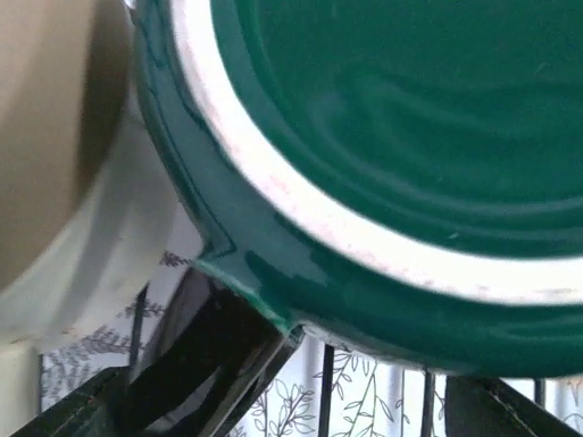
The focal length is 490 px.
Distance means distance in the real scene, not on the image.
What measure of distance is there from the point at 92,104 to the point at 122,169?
0.017 metres

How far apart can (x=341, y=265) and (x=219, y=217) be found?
15 mm

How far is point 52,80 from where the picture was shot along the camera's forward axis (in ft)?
0.215

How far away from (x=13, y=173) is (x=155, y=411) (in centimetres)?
5.1

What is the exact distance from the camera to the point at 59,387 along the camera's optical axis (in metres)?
0.168

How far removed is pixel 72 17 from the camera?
67mm

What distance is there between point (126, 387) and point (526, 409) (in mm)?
66

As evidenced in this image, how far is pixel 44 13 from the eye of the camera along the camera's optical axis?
0.065 metres

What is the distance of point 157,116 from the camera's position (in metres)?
0.059

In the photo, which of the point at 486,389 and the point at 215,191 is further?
the point at 486,389

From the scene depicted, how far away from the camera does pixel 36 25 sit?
0.210 feet

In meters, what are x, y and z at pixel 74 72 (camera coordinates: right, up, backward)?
(-0.031, 0.021, -0.069)

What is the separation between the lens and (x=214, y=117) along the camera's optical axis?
55 mm

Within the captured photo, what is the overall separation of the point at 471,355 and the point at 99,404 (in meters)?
0.056

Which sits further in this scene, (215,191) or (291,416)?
(291,416)

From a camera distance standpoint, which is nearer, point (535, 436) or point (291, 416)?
point (535, 436)

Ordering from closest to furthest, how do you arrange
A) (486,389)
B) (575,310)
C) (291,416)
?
1. (575,310)
2. (486,389)
3. (291,416)

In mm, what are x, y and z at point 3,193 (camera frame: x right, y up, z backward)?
(-38, 3, -64)

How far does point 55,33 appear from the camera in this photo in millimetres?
65

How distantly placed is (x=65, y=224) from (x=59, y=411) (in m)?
0.028

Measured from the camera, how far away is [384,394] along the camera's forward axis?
0.525ft

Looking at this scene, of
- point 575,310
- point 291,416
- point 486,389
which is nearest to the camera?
point 575,310

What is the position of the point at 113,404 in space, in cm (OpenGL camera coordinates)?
(-3.0, -3.1, -8.2)
